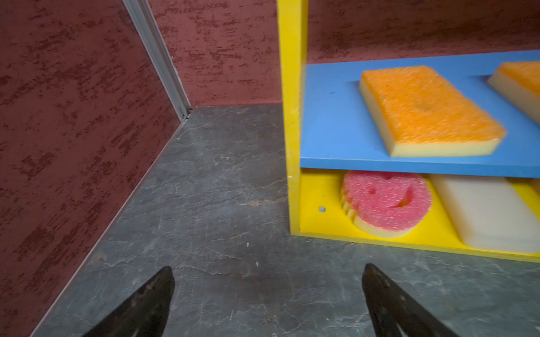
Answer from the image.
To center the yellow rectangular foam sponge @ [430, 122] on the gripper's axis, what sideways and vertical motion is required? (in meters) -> 0.127 meters right and 0.051 meters up
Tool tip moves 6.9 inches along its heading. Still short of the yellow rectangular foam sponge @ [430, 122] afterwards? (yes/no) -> No
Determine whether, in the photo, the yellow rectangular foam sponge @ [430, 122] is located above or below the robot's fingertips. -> Above
